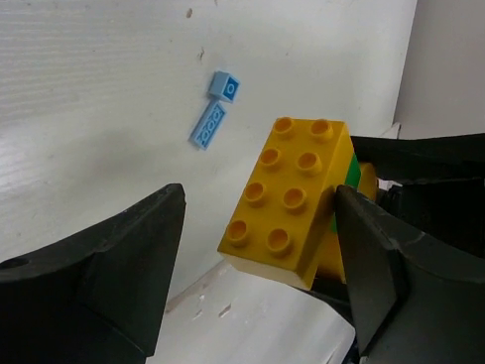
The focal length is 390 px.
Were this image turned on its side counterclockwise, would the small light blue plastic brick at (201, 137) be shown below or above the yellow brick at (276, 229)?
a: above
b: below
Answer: b
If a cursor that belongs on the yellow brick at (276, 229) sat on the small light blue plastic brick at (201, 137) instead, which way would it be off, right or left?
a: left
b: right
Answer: a
